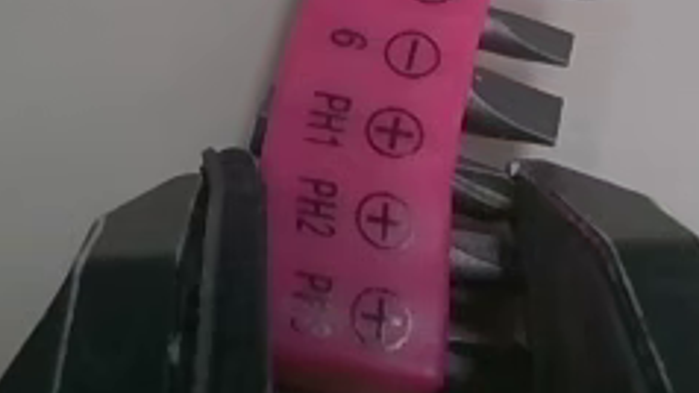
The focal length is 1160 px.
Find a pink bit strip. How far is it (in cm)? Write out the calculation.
Location: (383, 36)
Endpoints: (270, 119), (459, 144)
Span in pixels = sqrt((459 - 270)**2 + (144 - 119)**2) = 191 px
Physical span ~ 1.6 cm
Depth = focal length * physical span / span in pixels = 1160 * 1.6 / 191 = 9.7 cm
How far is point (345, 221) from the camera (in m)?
0.093
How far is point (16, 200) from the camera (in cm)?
10.2
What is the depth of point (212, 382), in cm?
6.6
